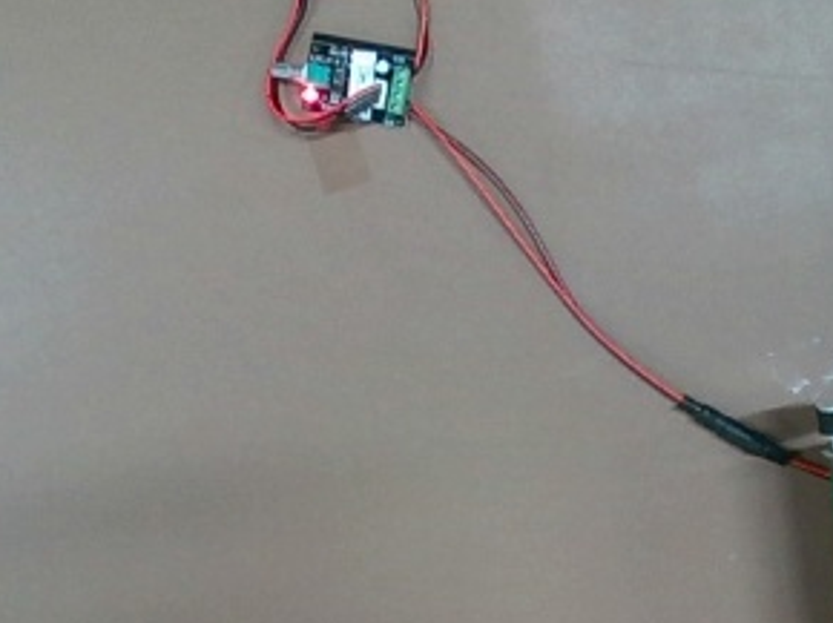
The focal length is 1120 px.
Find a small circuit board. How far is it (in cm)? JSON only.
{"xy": [343, 67], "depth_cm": 51.2}
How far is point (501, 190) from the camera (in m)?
0.527
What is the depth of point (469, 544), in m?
0.561
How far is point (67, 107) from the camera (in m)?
0.532
